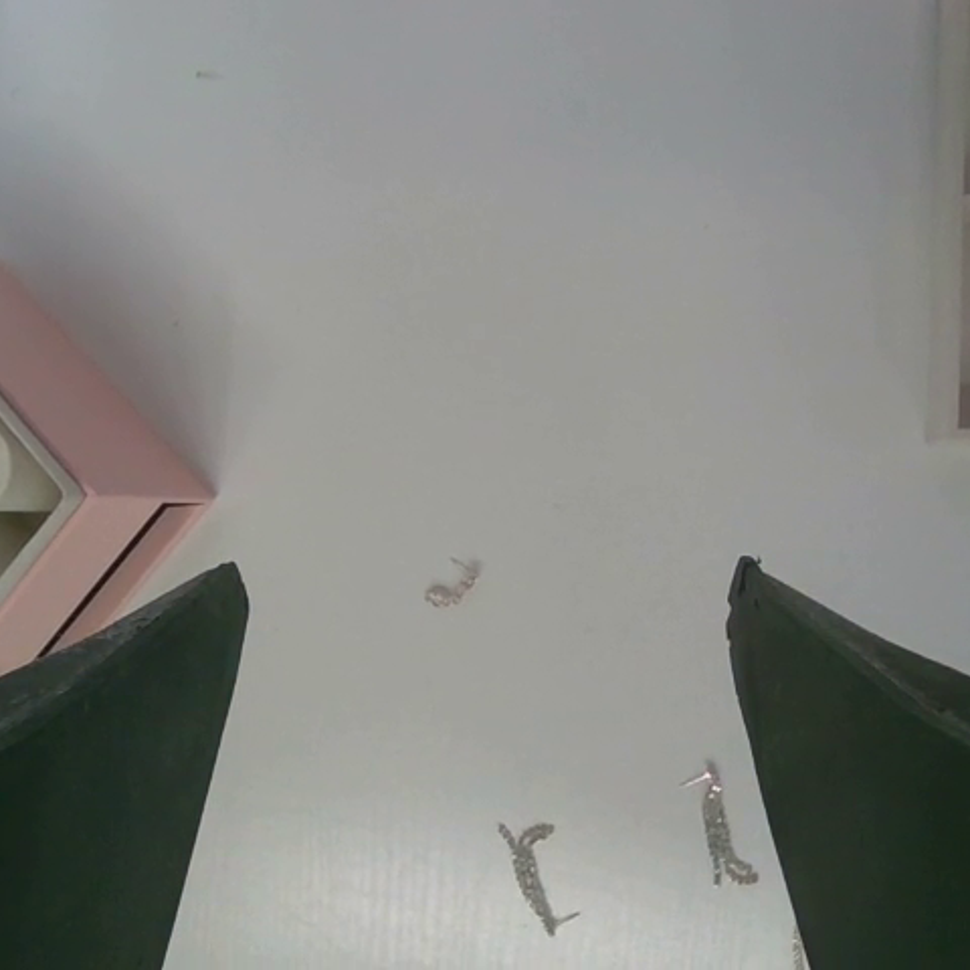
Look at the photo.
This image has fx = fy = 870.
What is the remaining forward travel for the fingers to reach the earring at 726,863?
The earring at 726,863: 13 mm.

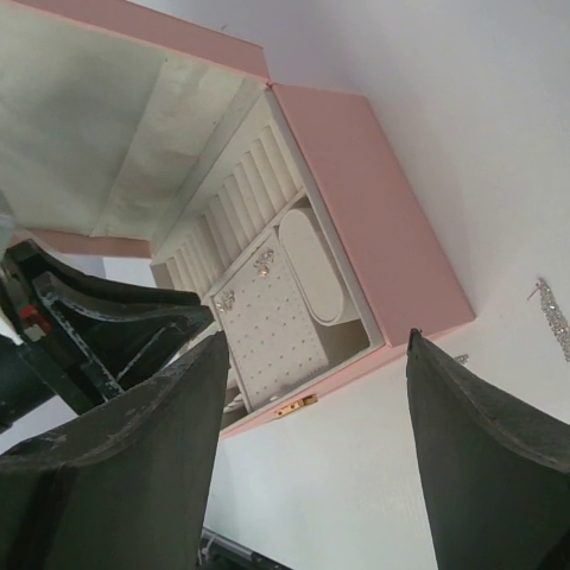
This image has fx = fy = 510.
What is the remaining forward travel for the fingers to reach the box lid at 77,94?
The box lid at 77,94: 196 mm.

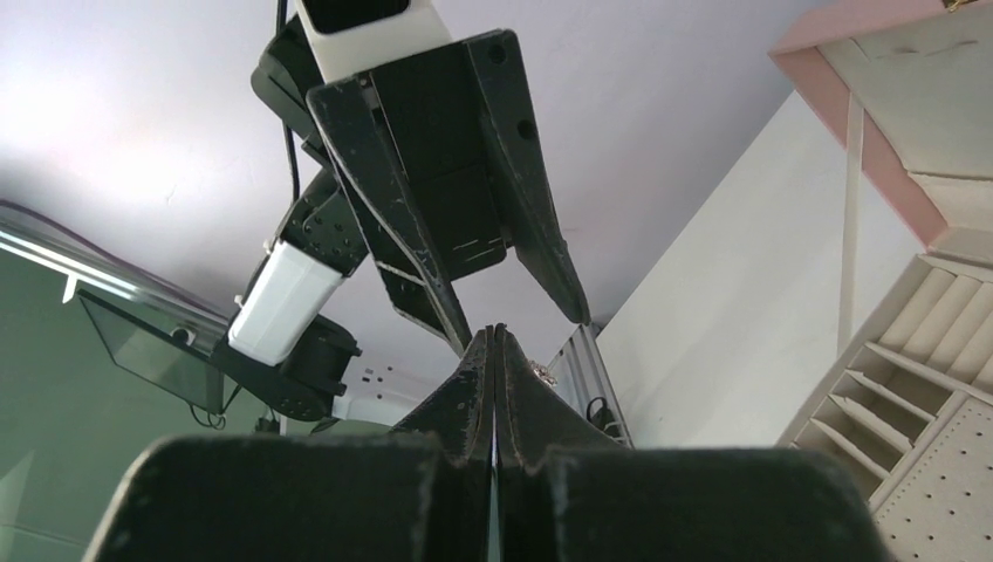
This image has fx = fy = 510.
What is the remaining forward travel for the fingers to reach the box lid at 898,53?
The box lid at 898,53: 141 mm.

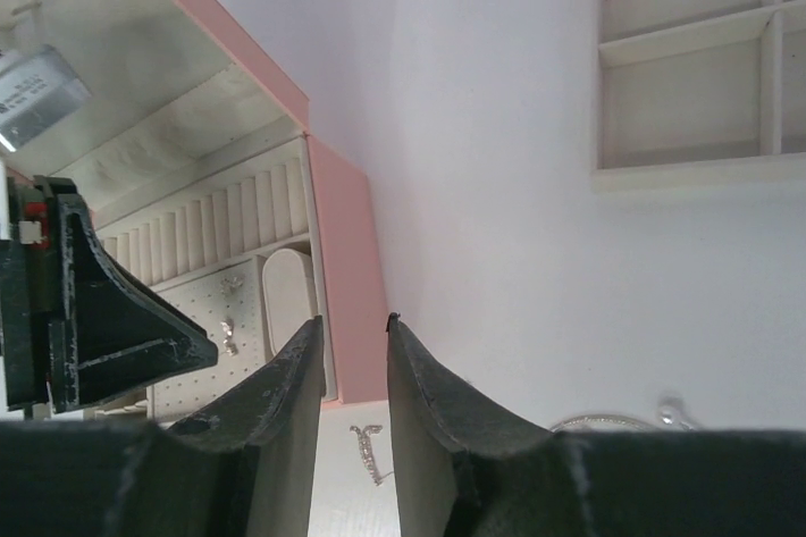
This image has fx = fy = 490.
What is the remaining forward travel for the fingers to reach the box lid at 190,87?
The box lid at 190,87: 200 mm.

